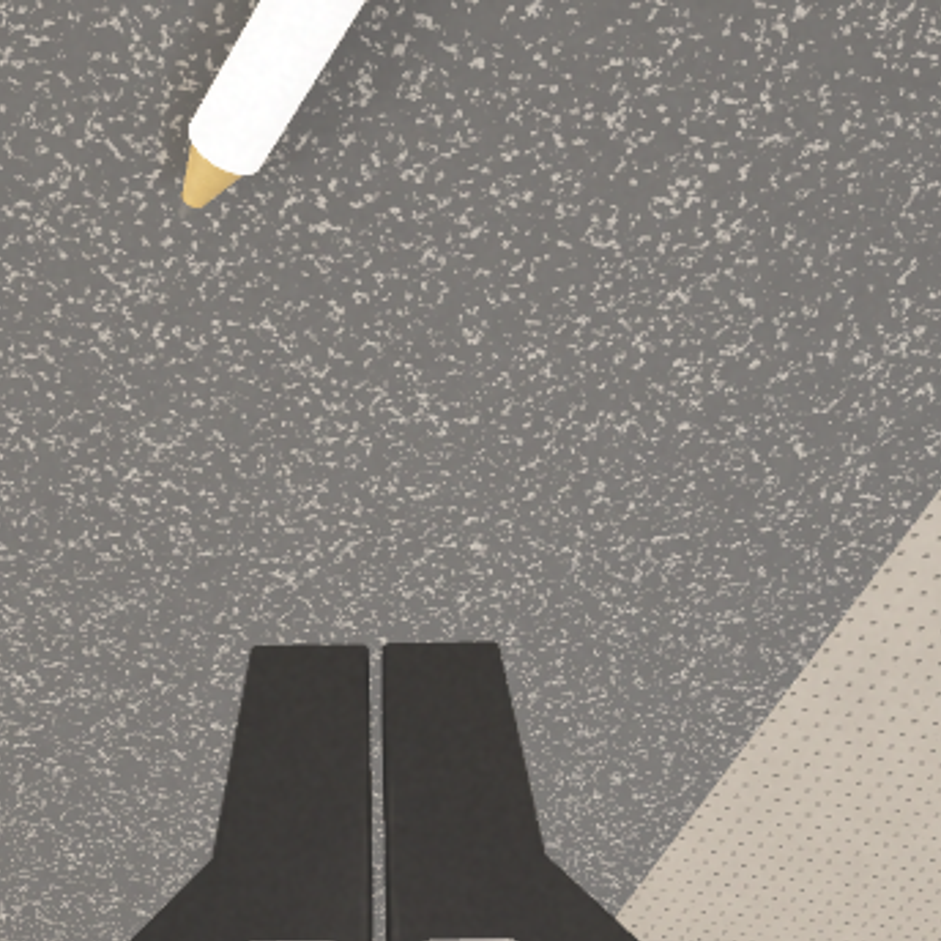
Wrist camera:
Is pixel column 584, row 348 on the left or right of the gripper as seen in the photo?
Right.

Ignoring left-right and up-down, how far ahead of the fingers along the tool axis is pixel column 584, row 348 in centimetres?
~21.6 cm.

